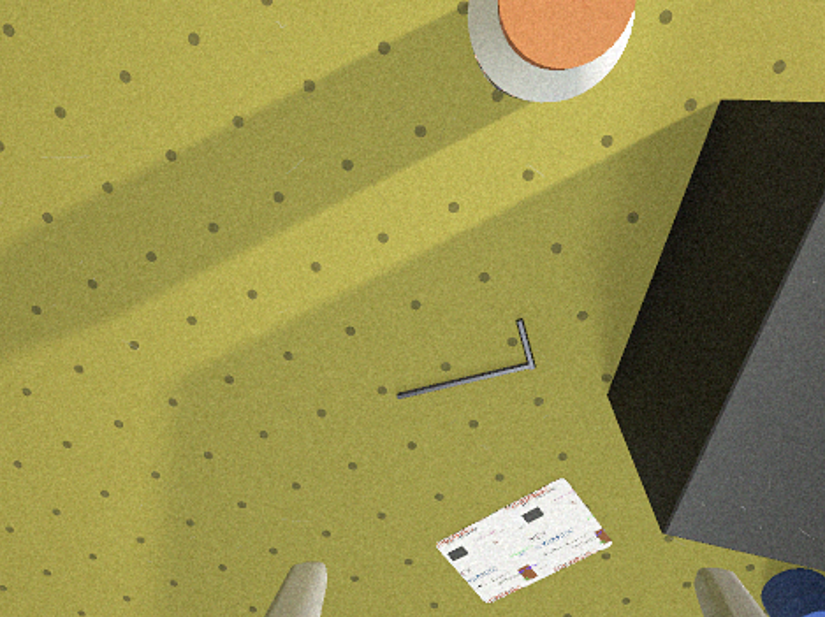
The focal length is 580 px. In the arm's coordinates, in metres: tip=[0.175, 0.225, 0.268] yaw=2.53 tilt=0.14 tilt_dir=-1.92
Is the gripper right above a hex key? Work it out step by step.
Hex key: pixel (482, 375)
Going straight down, the gripper lands at: (495, 298)
Gap right in the image ~ -0.006 m
Gap up in the image ~ -0.040 m
Image right, in the arm's axes = (cos(yaw), sin(yaw)) = (cos(2.53), sin(2.53)) = (-0.819, 0.574)
Image up, in the arm's axes = (-sin(yaw), cos(yaw)) = (-0.574, -0.819)
Move = gap right * image right + gap up * image up = -0.006 * (-0.819, 0.574) + (-0.040) * (-0.574, -0.819) = (0.028, 0.029) m
New position = tip + move = (0.175, 0.225) + (0.028, 0.029) = (0.203, 0.254) m
Distance to move = sqrt(0.028**2 + 0.029**2) = 0.040 m
Lined up (within 0.02 m)? 0.040 >= 0.02, so no
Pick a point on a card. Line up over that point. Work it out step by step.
Card: pixel (525, 542)
Going straight down, the gripper lands at: (495, 298)
Gap right in the image ~ 0.020 m
Gap up in the image ~ -0.146 m
Image right, in the arm's axes = (cos(yaw), sin(yaw)) = (cos(2.53), sin(2.53)) = (-0.819, 0.574)
Image up, in the arm's axes = (-sin(yaw), cos(yaw)) = (-0.574, -0.819)
Move = gap right * image right + gap up * image up = 0.020 * (-0.819, 0.574) + (-0.146) * (-0.574, -0.819) = (0.067, 0.131) m
New position = tip + move = (0.175, 0.225) + (0.067, 0.131) = (0.242, 0.356) m
Distance to move = sqrt(0.067**2 + 0.131**2) = 0.147 m
Lined up before moving (within 0.02 m)? 0.147 >= 0.02, so no
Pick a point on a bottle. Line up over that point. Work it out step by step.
Bottle: pixel (547, 44)
Going straight down, the gripper lands at: (495, 298)
Gap right in the image ~ 0.006 m
Gap up in the image ~ 0.102 m
Image right, in the arm's axes = (cos(yaw), sin(yaw)) = (cos(2.53), sin(2.53)) = (-0.819, 0.574)
Image up, in the arm's axes = (-sin(yaw), cos(yaw)) = (-0.574, -0.819)
Move = gap right * image right + gap up * image up = 0.006 * (-0.819, 0.574) + 0.102 * (-0.574, -0.819) = (-0.063, -0.080) m
New position = tip + move = (0.175, 0.225) + (-0.063, -0.080) = (0.112, 0.145) m
Distance to move = sqrt((-0.063)**2 + (-0.080)**2) = 0.102 m
Lined up before moving (within 0.02 m)? 0.102 >= 0.02, so no
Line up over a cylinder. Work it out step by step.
Cylinder: pixel (806, 603)
Going straight down, the gripper lands at: (495, 298)
Gap right in the image ~ 0.166 m
Gap up in the image ~ -0.160 m
Image right, in the arm's axes = (cos(yaw), sin(yaw)) = (cos(2.53), sin(2.53)) = (-0.819, 0.574)
Image up, in the arm's axes = (-sin(yaw), cos(yaw)) = (-0.574, -0.819)
Move = gap right * image right + gap up * image up = 0.166 * (-0.819, 0.574) + (-0.160) * (-0.574, -0.819) = (-0.044, 0.226) m
New position = tip + move = (0.175, 0.225) + (-0.044, 0.226) = (0.131, 0.451) m
Distance to move = sqrt((-0.044)**2 + 0.226**2) = 0.230 m
Lined up before moving (within 0.02 m)? 0.230 >= 0.02, so no
